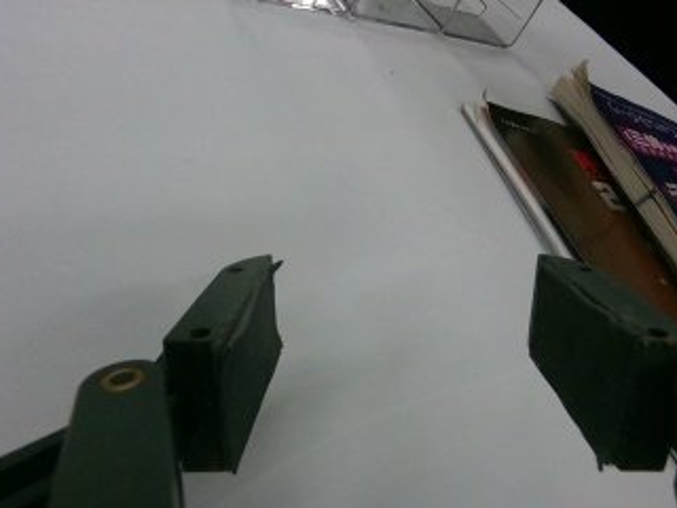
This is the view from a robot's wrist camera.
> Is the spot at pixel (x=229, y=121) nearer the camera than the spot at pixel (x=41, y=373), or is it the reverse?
The spot at pixel (x=41, y=373).
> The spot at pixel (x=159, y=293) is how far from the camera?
5.0 inches.
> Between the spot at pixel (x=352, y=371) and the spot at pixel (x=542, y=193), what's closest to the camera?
The spot at pixel (x=352, y=371).
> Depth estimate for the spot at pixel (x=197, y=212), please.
5.7 inches.
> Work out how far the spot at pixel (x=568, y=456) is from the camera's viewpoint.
5.7 inches.
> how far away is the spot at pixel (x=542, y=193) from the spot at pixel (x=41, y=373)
8.5 inches.
